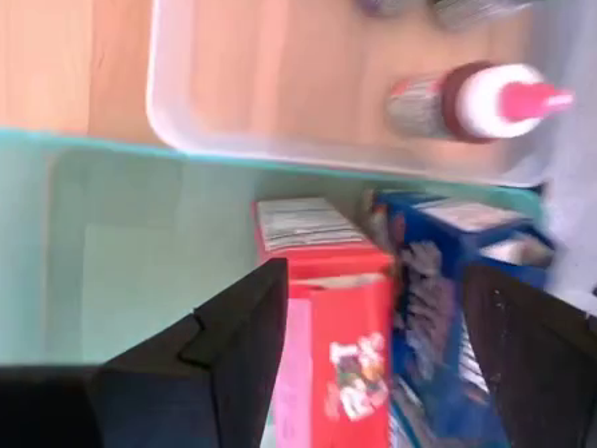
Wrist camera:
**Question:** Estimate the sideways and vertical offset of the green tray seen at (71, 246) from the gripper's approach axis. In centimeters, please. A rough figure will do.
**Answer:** left: 15, then down: 5

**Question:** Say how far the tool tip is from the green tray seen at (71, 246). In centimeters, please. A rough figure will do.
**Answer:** 19

